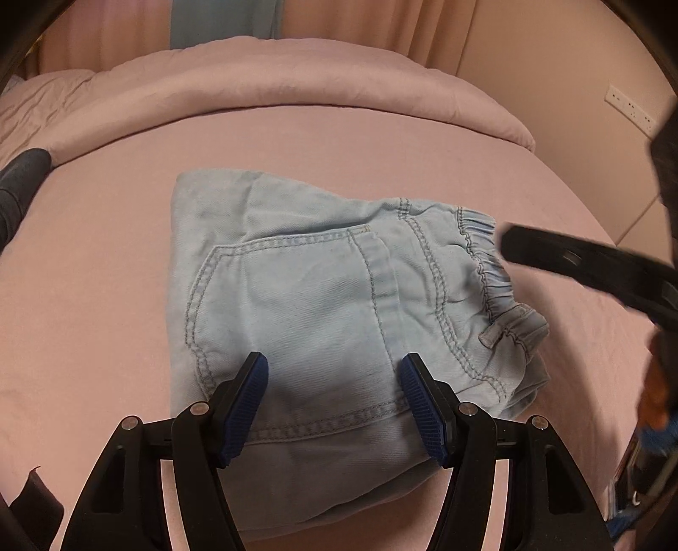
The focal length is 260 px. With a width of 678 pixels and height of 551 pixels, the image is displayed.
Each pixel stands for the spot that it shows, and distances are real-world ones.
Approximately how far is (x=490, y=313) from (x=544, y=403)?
0.300ft

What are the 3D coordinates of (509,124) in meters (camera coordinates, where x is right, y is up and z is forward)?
(0.430, 0.419, 0.465)

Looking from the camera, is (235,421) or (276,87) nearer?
(235,421)

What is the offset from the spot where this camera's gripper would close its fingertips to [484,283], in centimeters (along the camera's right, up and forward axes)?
(8.1, 3.8, 0.2)

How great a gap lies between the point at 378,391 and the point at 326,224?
9.0 centimetres

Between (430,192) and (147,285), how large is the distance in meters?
0.263

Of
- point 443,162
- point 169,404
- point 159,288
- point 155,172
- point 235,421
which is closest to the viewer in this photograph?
point 235,421

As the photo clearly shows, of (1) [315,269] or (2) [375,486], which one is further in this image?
(1) [315,269]

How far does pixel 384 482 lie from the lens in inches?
3.57

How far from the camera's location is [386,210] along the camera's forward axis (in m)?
0.153

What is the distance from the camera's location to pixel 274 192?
0.477ft

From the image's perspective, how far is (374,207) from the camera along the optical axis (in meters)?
0.150

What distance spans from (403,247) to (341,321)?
0.167 feet

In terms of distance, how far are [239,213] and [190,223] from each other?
0.097 ft

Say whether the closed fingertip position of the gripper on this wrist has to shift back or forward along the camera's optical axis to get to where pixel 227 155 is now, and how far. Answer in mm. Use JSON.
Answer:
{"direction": "forward", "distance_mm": 112}

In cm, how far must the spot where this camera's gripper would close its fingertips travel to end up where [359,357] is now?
2.2

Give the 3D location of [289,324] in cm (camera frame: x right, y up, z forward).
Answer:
(-2.3, -1.5, 11.4)

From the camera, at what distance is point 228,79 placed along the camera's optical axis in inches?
11.48

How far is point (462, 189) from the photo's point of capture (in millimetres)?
266

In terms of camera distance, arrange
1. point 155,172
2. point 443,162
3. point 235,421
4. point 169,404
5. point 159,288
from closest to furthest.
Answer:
point 235,421
point 169,404
point 159,288
point 155,172
point 443,162

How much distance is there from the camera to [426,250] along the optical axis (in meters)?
0.134

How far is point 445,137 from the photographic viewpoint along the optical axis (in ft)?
1.240

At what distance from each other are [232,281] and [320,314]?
0.152ft

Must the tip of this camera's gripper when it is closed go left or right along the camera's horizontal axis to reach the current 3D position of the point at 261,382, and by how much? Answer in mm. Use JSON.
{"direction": "left", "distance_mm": 31}

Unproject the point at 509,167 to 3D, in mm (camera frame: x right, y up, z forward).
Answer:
(302, 218, 361)

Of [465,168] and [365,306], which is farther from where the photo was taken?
[465,168]

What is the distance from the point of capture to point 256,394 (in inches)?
3.59
